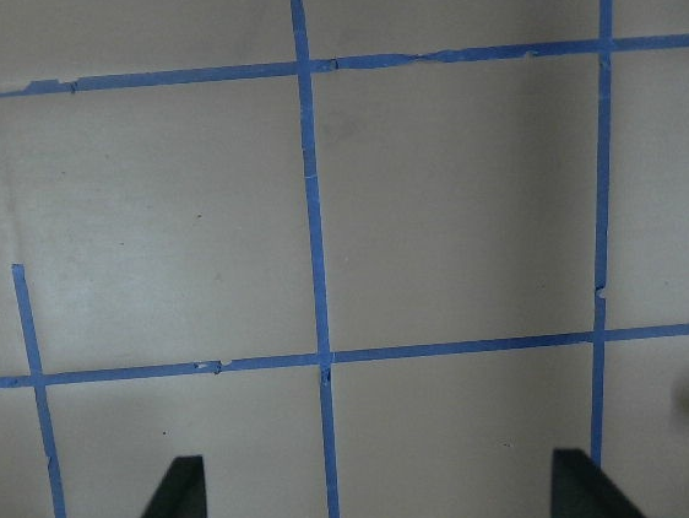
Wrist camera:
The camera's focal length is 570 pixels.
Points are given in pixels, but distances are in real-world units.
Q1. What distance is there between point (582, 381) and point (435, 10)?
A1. 33.7 centimeters

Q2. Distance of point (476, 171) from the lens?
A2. 46.6 centimeters

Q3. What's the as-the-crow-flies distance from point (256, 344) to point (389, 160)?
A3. 19.0 centimeters

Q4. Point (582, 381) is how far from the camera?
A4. 50.8 centimeters

